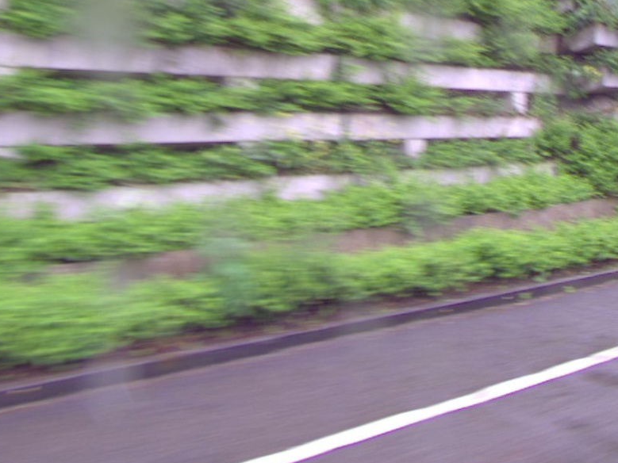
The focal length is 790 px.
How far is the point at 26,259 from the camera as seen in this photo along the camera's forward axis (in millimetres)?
5109

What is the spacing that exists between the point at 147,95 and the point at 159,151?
482 millimetres

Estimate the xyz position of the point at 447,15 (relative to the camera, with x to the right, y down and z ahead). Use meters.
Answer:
(1.74, -2.60, 9.63)

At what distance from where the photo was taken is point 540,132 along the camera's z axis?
10.5 meters

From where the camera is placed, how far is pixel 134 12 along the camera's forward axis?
21.4 ft

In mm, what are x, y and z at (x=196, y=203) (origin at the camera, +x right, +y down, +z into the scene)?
(-908, -221, 6355)

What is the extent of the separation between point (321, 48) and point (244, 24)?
4.08 ft

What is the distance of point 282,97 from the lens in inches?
307

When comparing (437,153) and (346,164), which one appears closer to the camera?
(346,164)

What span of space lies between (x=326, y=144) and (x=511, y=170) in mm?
3134

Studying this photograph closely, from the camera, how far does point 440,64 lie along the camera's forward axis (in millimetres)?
9385

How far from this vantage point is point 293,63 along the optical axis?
783 cm

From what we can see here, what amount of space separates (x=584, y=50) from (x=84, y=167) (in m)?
8.77

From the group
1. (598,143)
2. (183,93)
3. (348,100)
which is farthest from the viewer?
(598,143)

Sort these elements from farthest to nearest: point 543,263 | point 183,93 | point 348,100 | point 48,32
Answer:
point 348,100 → point 543,263 → point 183,93 → point 48,32

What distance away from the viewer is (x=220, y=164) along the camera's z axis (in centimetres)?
701

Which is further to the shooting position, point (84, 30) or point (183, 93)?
point (183, 93)

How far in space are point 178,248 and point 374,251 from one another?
6.66 ft

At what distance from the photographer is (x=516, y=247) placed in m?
7.22

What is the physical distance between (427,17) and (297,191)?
3.35 metres

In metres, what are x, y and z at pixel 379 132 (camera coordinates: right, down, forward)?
(0.77, -1.05, 8.55)

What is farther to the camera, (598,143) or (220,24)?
(598,143)

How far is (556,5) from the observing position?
1148 cm
